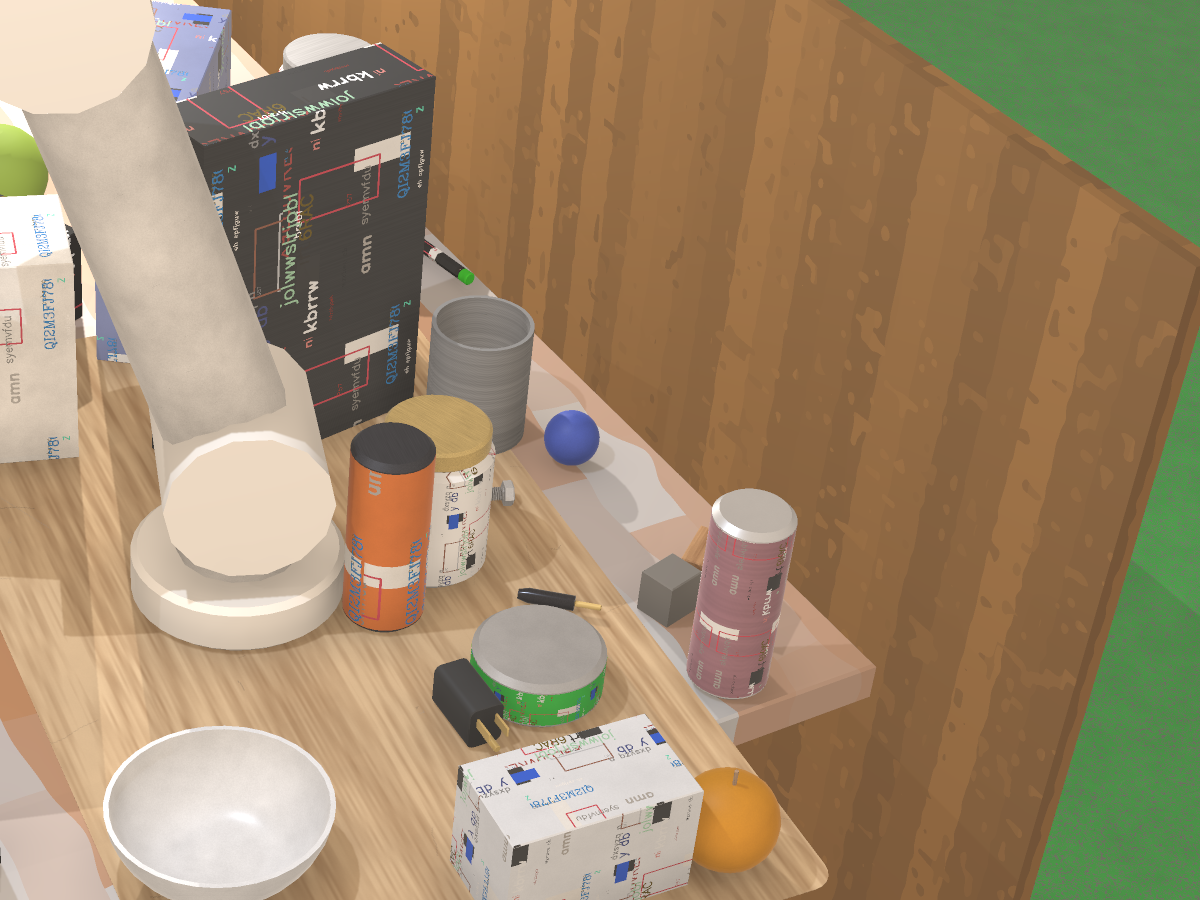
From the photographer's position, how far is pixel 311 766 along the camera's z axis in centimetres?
135.3

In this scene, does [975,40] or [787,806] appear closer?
[787,806]

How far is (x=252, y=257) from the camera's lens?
1550 mm

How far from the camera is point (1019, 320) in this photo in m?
1.638

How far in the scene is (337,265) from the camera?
1610mm

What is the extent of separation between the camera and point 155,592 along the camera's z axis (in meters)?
1.484

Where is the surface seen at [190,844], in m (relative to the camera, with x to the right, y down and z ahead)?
(-0.233, 0.225, 1.348)

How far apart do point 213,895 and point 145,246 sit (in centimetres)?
36.4

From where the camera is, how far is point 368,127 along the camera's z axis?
156.5cm

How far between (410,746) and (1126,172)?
3.036m

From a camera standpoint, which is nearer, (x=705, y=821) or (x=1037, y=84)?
(x=705, y=821)

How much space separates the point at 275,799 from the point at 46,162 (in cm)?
38.6

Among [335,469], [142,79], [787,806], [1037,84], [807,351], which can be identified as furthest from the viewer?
[1037,84]

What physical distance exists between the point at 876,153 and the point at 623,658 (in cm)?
44.6

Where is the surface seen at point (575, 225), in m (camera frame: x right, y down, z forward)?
(-0.022, -0.201, 2.123)

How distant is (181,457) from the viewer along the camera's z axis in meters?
1.424

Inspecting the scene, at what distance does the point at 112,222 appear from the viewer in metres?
1.327
